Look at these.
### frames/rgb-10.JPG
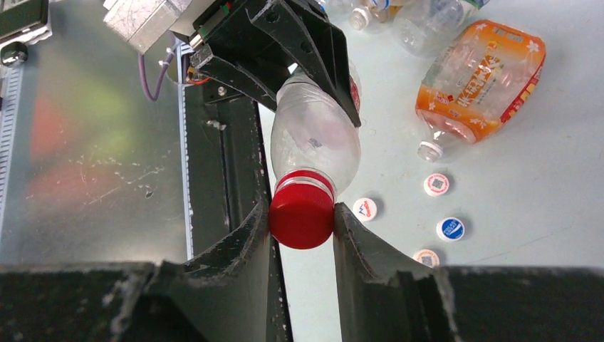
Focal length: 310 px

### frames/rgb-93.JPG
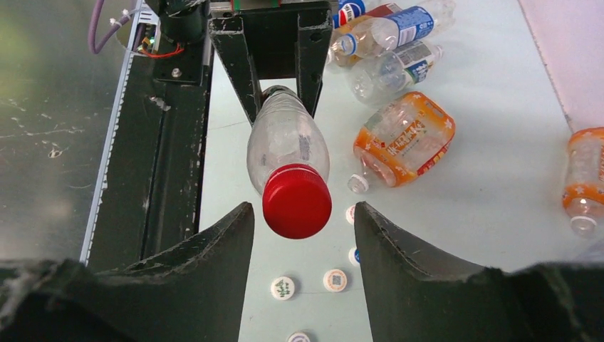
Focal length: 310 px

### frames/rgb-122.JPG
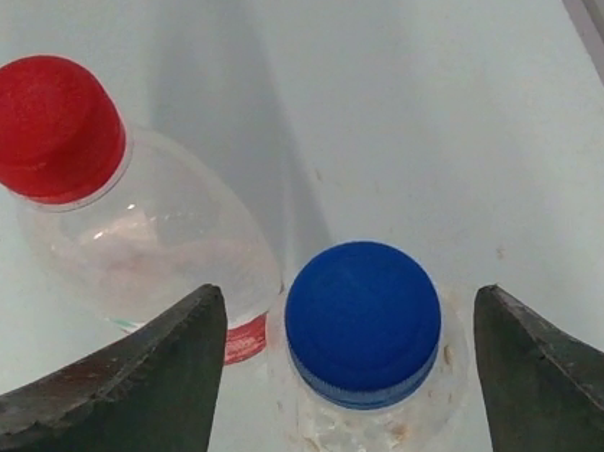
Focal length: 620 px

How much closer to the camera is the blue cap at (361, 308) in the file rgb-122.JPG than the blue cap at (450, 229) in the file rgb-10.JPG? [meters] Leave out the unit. 0.252
